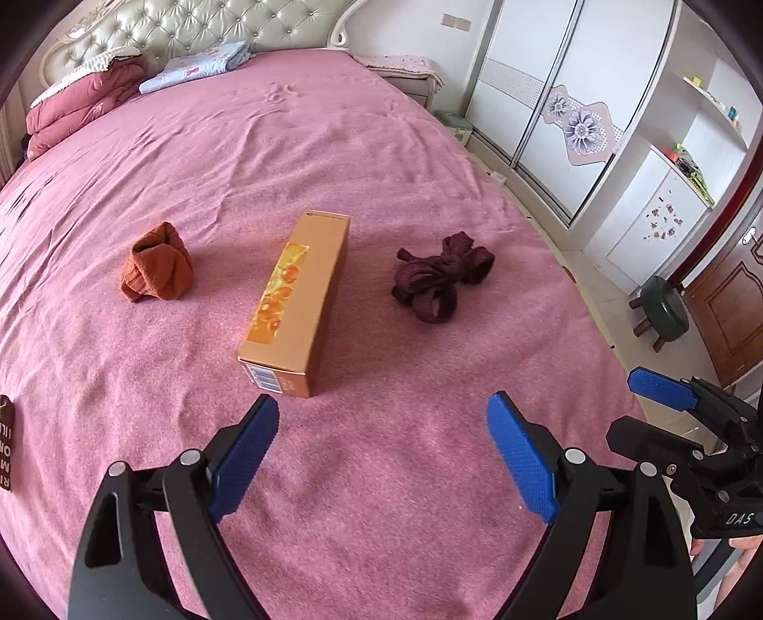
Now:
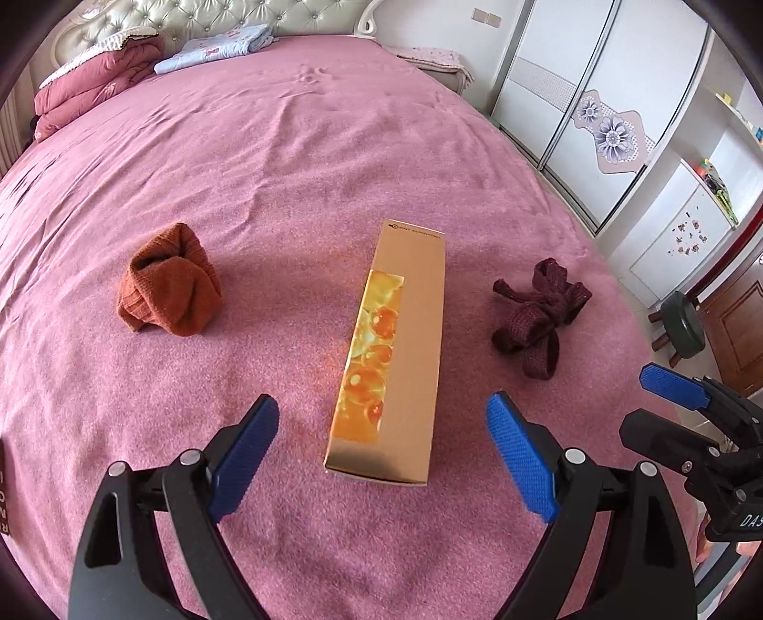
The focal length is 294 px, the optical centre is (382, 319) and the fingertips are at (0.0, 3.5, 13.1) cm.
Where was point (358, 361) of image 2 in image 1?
[269, 296]
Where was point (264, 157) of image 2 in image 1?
[231, 172]
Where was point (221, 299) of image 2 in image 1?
[193, 275]
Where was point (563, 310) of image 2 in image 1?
[460, 268]
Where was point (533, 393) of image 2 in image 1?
[431, 336]
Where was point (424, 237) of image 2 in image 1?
[332, 219]
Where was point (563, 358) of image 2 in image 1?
[466, 311]
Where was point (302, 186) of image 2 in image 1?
[257, 192]
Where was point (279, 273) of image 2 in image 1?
[235, 256]
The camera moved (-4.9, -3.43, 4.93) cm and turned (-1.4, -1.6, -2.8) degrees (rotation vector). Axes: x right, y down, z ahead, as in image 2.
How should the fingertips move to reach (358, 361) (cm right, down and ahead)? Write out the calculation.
Same point in image 1: (269, 296)
Lens distortion: too large to triangulate
Estimated depth: about 10.6 cm
Right of the camera = (x - centre x) * depth / focal length = (358 - 382) * 10.6 / 294 = -0.9 cm
Down from the camera = (y - centre y) * depth / focal length = (361 - 319) * 10.6 / 294 = 1.5 cm
From the fingertips = (right, down, depth) - fingertips = (-0.9, 1.5, 10.6) - (0.0, 3.5, 13.1) = (-0.9, -2.0, -2.5) cm
Between the fingers? no
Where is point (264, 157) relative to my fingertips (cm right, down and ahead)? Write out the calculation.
Same point in image 1: (231, 172)
Lens distortion: too large to triangulate
Estimated depth: about 22.9 cm
Right of the camera: about -11.1 cm
Down from the camera: about -15.1 cm
From the fingertips = (right, down, depth) - fingertips = (-11.1, -15.1, 22.9) - (0.0, 3.5, 13.1) = (-11.1, -18.6, 9.8) cm
Between the fingers? no
